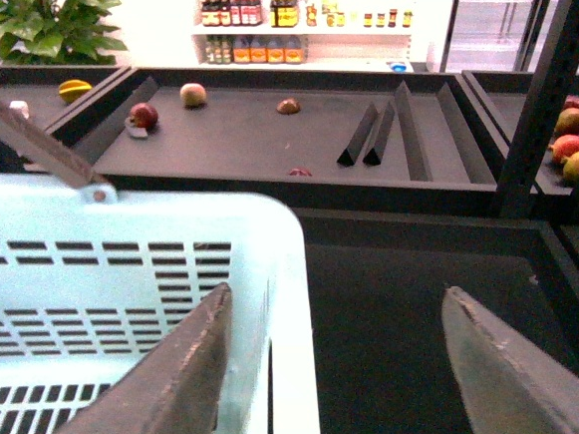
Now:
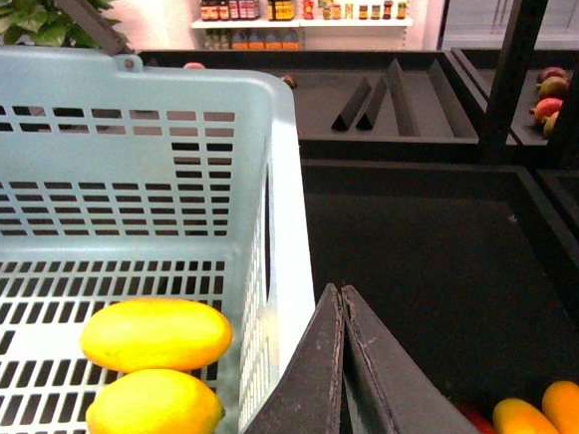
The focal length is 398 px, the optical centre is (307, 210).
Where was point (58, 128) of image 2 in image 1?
[16, 260]
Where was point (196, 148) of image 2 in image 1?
[185, 276]
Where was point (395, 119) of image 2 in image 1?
[404, 152]
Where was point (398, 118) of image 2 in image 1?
[407, 152]
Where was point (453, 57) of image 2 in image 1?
[464, 81]
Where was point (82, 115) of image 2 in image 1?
[44, 248]
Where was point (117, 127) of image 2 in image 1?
[87, 258]
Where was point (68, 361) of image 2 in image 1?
out of view
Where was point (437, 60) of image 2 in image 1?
[448, 83]
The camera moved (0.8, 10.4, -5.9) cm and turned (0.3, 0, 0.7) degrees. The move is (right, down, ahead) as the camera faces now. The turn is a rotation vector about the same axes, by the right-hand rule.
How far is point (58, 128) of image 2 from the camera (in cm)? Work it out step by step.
Match in image 1: (16, 260)
Lens distortion: small
Corrected for the turn = (16, 260) rotated by (-0.3, 0, -0.7) degrees = (16, 266)
Disparity in y = 266 - 128 = 138 px
Pixels from centre = 266 - 210 = 56 px
Depth = (focal length × move down - pixels from centre × move ahead) / disparity = (398 × 10.4 - 56 × (-5.9)) / 138 = (4139.2 - (-330.4)) / 138 = 4469.6 / 138 = 32.4 cm
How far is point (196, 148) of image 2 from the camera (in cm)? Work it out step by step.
Match in image 1: (185, 276)
Lens distortion: small
Corrected for the turn = (185, 276) rotated by (-0.3, 0, -0.7) degrees = (186, 280)
Disparity in y = 280 - 148 = 132 px
Pixels from centre = 280 - 210 = 70 px
Depth = (focal length × move down - pixels from centre × move ahead) / disparity = (398 × 10.4 - 70 × (-5.9)) / 132 = (4139.2 - (-413)) / 132 = 4552.2 / 132 = 34.5 cm
